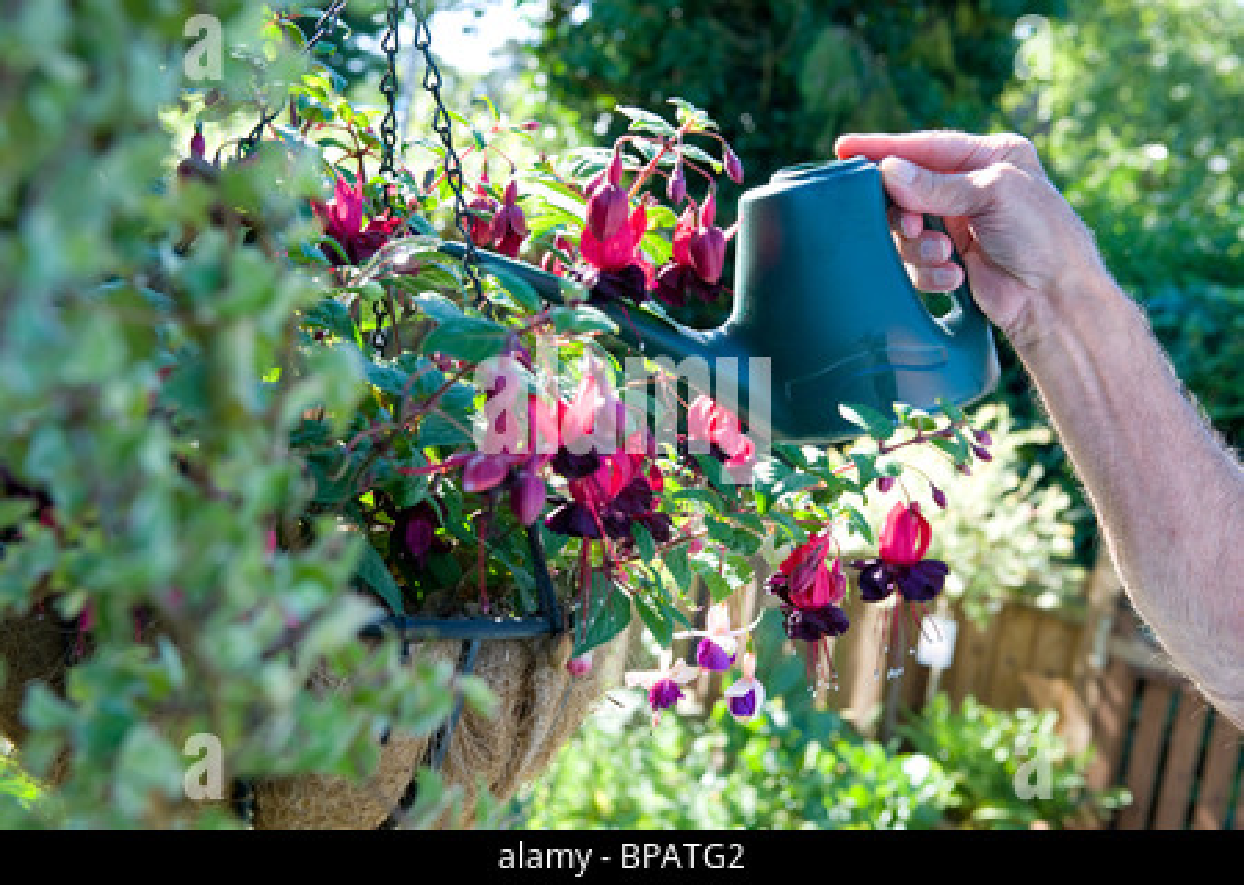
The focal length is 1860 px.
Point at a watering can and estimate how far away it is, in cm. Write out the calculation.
Location: (814, 313)
Endpoints: (449, 247), (991, 341)
Size in the image = √((991 - 449)² + (341 - 247)²) = 550 px
Physical size ≈ 33.3 cm
Distance = focal length × physical size / size in the image = 1860 × 33.3 / 550 = 112.6 cm
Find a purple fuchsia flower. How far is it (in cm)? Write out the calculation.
Location: (814, 601)
Endpoints: (808, 540), (819, 678)
Size in the image = √((819 - 808)² + (678 - 540)²) = 138 px
Physical size ≈ 8.2 cm
Distance = focal length × physical size / size in the image = 1860 × 8.2 / 138 = 110.5 cm
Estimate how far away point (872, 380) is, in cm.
112.6
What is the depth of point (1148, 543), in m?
1.436
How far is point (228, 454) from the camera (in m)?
0.677
